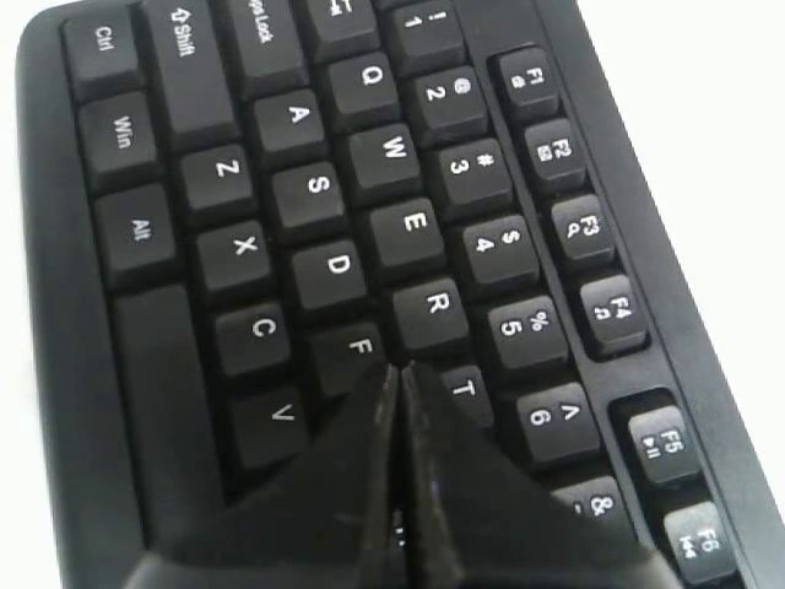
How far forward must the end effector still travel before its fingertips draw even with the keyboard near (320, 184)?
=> Looking down the gripper's axis, the fingertips are behind the keyboard near (320, 184) by 3.1 cm.
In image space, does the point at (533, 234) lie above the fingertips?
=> Yes.
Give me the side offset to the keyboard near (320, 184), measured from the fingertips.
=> Taken left-right from the claw, the keyboard near (320, 184) is located 1.7 cm to the left.
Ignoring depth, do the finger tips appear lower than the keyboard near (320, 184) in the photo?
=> Yes.
